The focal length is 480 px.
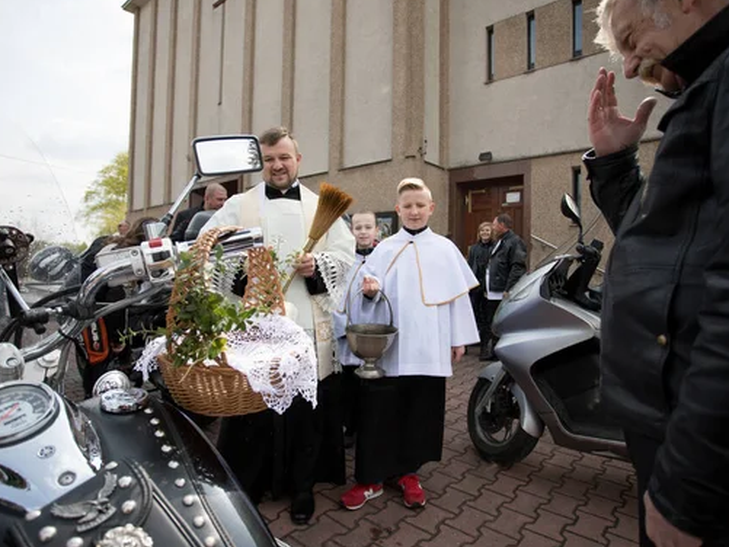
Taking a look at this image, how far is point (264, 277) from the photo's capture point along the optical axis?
5.81ft

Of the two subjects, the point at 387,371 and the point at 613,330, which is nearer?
the point at 613,330

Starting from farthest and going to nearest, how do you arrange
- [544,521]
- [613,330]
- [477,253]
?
[477,253] → [544,521] → [613,330]

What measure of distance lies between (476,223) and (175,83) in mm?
12776

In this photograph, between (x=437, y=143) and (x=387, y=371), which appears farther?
(x=437, y=143)

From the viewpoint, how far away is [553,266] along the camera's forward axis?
3.15m

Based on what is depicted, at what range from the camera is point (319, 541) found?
2.50 meters

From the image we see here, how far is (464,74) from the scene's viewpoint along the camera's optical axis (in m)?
9.94

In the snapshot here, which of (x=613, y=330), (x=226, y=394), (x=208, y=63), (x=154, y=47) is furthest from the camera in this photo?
(x=154, y=47)

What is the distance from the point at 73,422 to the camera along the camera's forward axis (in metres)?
0.95

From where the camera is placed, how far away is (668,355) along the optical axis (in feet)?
3.25

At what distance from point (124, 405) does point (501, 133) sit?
9.33 metres

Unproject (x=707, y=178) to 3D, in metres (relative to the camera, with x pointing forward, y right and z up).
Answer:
(0.94, 0.66, 0.18)

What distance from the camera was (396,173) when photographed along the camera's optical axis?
31.9 feet

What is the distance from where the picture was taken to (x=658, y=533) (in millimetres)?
889

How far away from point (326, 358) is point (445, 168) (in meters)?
8.04

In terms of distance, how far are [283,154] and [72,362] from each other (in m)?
4.91

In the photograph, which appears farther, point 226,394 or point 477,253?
point 477,253

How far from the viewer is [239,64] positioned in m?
14.0

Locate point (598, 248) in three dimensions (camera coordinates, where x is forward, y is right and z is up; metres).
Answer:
(3.12, 1.50, 0.16)

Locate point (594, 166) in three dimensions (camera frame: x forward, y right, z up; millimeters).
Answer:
(1482, 699, 326)

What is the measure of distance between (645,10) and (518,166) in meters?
8.42

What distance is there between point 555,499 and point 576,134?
7112mm
